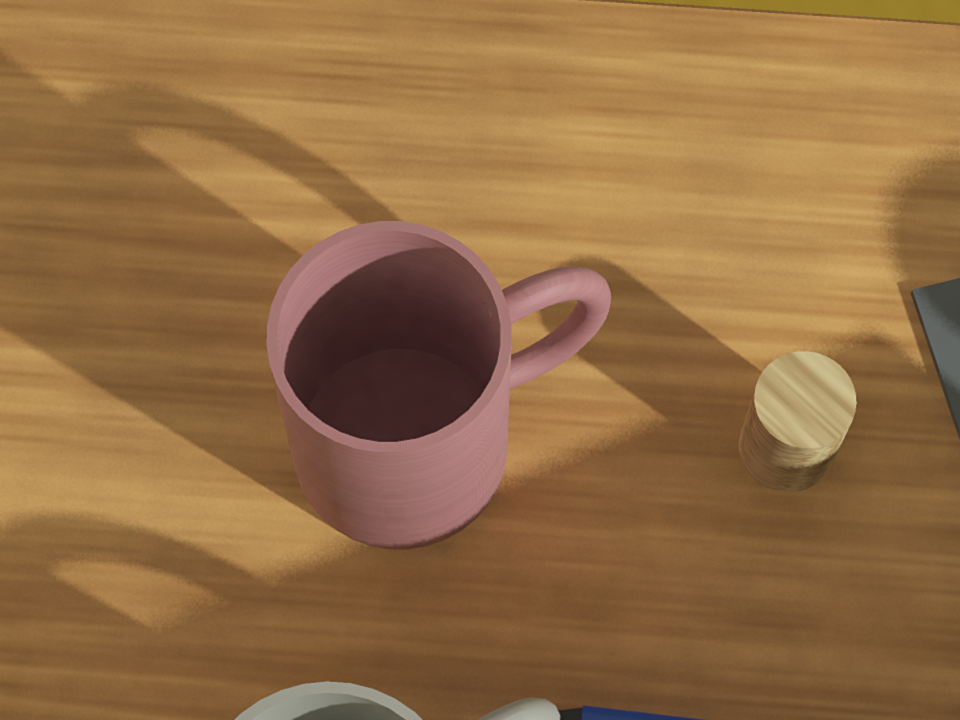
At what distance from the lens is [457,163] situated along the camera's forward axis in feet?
2.78

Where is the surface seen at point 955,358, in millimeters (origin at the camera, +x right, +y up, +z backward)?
(152, 0, -821)

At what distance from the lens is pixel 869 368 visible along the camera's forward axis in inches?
32.45

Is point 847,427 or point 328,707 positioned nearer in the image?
point 328,707

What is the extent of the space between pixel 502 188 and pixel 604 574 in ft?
0.44

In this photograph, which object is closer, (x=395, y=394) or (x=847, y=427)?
(x=847, y=427)

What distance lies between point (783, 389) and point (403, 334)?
0.12 meters

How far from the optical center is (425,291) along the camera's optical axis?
0.77 m

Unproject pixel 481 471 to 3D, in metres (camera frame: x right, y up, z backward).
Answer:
(0.000, -0.033, -0.764)

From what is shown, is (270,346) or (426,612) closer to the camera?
(270,346)

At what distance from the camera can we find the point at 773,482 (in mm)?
804

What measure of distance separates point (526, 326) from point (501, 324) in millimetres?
114

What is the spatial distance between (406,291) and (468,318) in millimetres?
21

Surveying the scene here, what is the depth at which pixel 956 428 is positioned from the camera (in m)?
0.82

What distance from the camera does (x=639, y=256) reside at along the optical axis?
0.84m

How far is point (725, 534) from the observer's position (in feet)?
2.65

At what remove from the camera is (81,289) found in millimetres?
832
